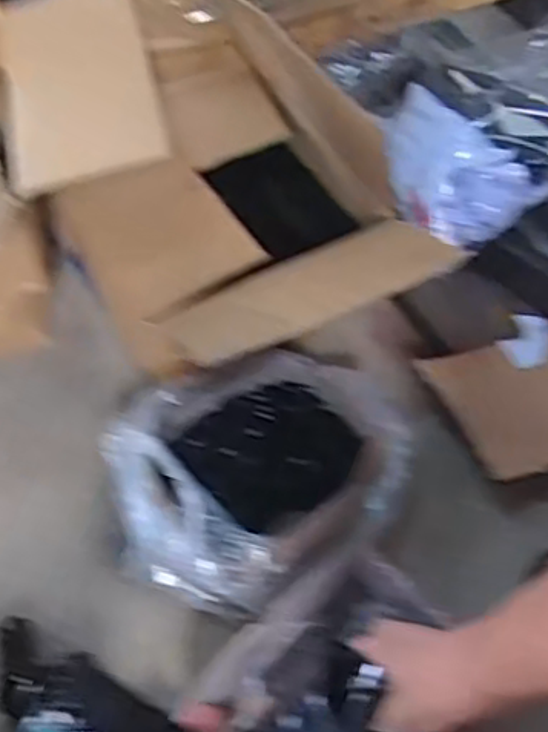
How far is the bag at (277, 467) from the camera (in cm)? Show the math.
Edges: (101, 451), (414, 451)
Physical size ≈ 28.9 cm
Size in pixels = 414 - 101 = 313 px
Focal length ≈ 870 px
Depth = focal length * physical size / size in pixels = 870 * 28.9 / 313 = 80.3 cm
